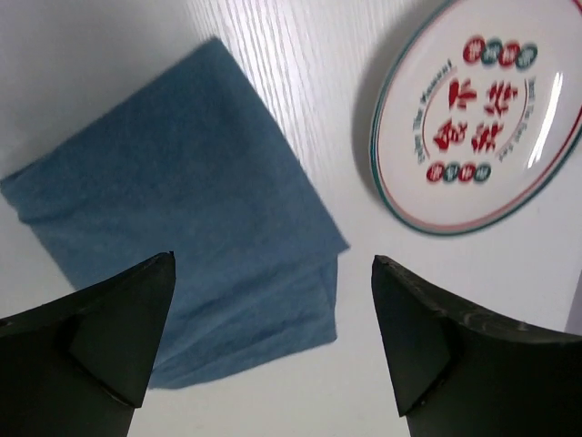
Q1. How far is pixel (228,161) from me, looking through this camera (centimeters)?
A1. 23 cm.

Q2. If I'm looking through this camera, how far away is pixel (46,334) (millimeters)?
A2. 71 mm.

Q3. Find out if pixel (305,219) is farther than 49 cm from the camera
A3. No.

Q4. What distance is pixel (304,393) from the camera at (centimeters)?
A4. 40 cm.

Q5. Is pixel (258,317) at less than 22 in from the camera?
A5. Yes.

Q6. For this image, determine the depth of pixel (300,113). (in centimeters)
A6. 25 cm.

